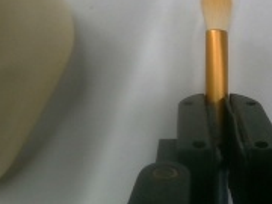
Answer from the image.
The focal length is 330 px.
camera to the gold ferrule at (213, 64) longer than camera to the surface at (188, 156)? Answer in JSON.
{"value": true}
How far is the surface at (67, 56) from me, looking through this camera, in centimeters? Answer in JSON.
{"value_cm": 11.8}
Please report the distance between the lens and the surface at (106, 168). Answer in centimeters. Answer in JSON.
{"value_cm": 11.8}
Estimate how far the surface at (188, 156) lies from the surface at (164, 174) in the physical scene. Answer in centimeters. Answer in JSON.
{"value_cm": 0.8}
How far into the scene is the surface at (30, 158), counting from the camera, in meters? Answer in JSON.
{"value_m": 0.120}
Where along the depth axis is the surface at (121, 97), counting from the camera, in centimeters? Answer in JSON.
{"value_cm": 11.9}
